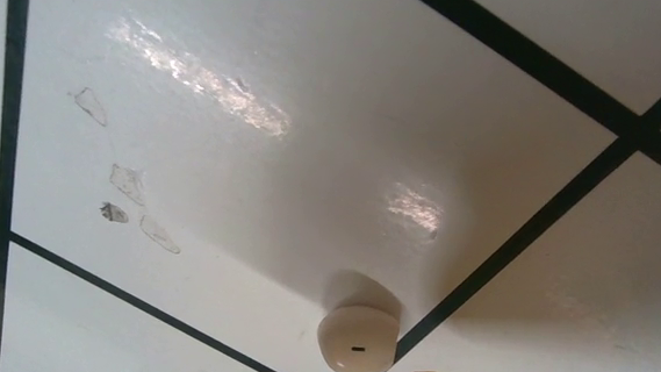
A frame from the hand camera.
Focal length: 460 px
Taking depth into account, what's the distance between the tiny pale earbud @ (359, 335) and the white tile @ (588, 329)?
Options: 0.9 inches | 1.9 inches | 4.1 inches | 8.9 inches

1.9 inches

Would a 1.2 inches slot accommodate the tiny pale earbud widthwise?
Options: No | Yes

Yes

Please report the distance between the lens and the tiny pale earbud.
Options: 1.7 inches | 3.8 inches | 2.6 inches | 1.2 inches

3.8 inches

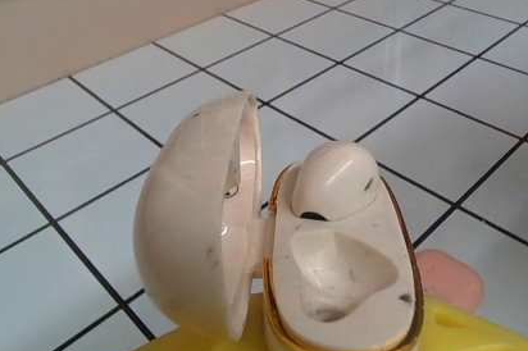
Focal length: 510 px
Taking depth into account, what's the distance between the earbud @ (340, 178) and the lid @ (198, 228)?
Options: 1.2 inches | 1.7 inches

1.2 inches

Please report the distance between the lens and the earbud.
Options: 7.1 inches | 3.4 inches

3.4 inches

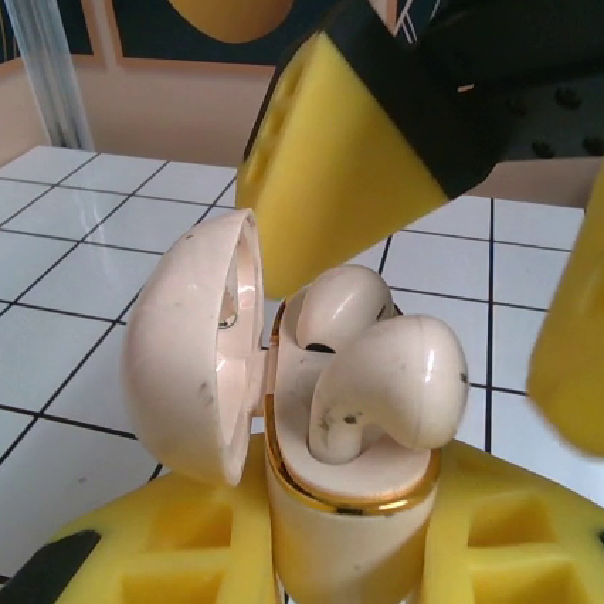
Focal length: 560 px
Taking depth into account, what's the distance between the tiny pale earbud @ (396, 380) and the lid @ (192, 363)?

0.8 inches.

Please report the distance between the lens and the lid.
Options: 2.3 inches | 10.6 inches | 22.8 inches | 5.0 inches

2.3 inches

